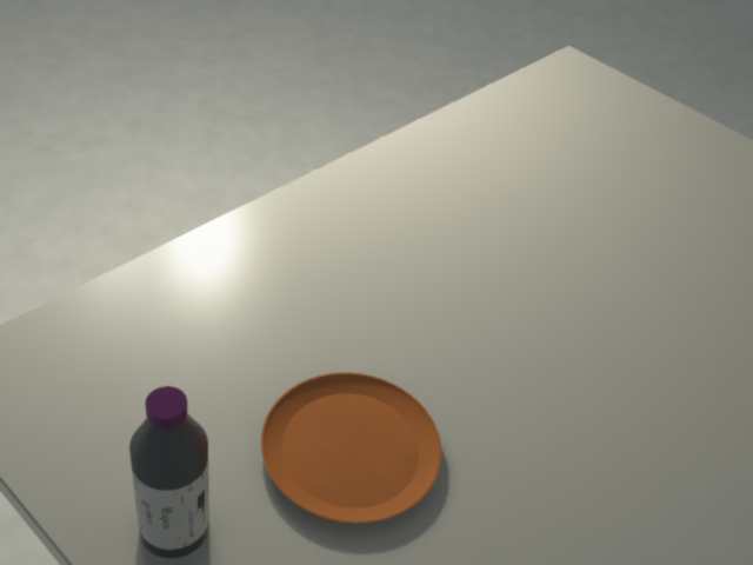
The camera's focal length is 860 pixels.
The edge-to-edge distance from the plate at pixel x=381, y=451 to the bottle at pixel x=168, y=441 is 6 cm.
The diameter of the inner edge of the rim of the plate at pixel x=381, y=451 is 17 cm.
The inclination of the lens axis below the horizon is 43°.
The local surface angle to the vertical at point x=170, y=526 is 0°.
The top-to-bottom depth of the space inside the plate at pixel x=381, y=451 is 1 cm.
